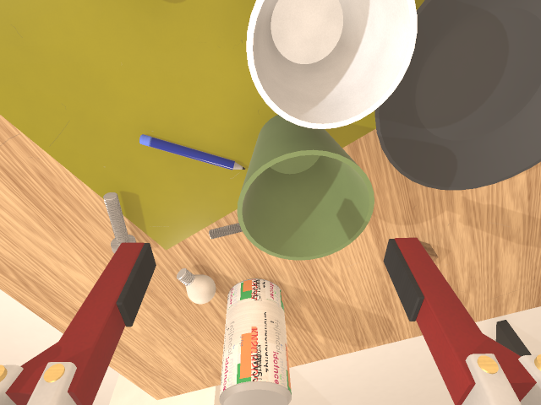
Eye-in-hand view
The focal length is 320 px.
Question: Would you say pixel (159, 47) is behind the bolt @ (225, 230), depth-wise, from the camera's view?
Answer: nope

Question: I'd like the distance from the camera to the pen @ (188, 153). Reply in plain English.
Answer: About 26.5 centimeters.

Question: Measure the straight-line distance from the bolt @ (225, 230) to the plate @ (467, 95). Reply in plain English.
Answer: Just about 23.7 centimeters.

